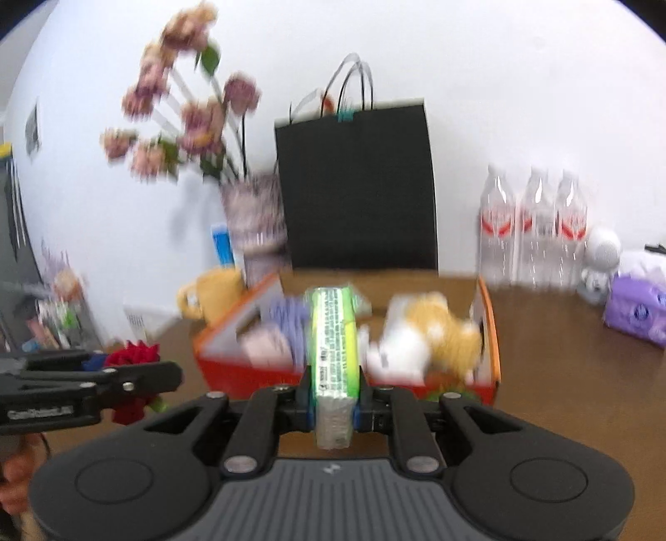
The 3D distance between the green tissue pack at (334,333) and the box at (491,333) comes to 22.8 cm.
A grasp on the green tissue pack requires a jaw opening of about 1.7 cm.
Going straight from the brown table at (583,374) to the plush toy at (433,333) covers 21.7 cm.
The depth at the green tissue pack is 12.1 cm.
